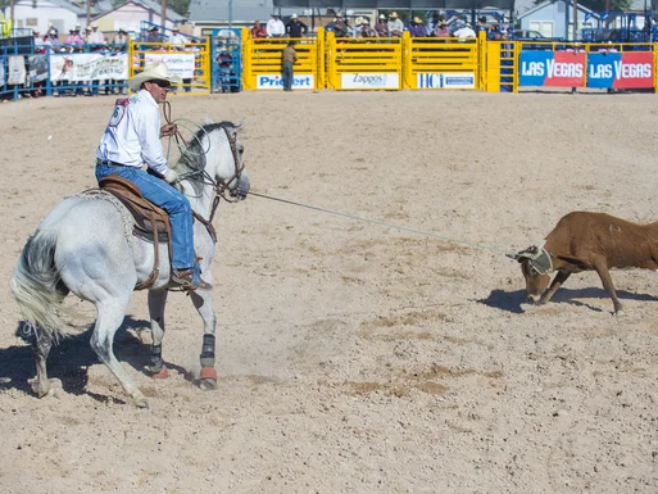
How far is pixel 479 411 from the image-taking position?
7.15 metres

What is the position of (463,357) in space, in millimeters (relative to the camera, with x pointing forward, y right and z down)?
(8454, 1160, 950)

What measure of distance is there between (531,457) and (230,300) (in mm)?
4841

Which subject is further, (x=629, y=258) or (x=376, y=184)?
(x=376, y=184)

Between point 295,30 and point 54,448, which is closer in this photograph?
point 54,448

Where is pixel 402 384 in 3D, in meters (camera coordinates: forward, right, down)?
(7.83, 0.58, 1.09)

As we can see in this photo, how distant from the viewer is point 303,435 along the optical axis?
6798 mm

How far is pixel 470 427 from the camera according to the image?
6.86 m

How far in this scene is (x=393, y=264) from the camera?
11752mm

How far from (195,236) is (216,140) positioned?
0.92 metres

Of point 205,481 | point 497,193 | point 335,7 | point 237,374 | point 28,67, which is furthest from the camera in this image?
point 335,7

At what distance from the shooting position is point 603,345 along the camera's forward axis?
860 centimetres

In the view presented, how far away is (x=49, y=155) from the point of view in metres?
17.4

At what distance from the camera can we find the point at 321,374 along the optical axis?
8160 mm

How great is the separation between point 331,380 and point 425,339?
4.61 feet

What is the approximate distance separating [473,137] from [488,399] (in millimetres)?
11197

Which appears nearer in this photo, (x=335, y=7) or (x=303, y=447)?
(x=303, y=447)

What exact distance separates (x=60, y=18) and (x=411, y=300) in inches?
2962

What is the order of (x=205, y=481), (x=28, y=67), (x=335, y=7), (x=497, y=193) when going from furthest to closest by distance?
(x=335, y=7)
(x=28, y=67)
(x=497, y=193)
(x=205, y=481)

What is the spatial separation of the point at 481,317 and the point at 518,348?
1.07 meters

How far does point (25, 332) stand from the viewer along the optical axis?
7752 millimetres

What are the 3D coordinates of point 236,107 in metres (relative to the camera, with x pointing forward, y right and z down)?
(21.38, -2.00, -3.03)

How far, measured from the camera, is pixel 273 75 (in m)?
26.2
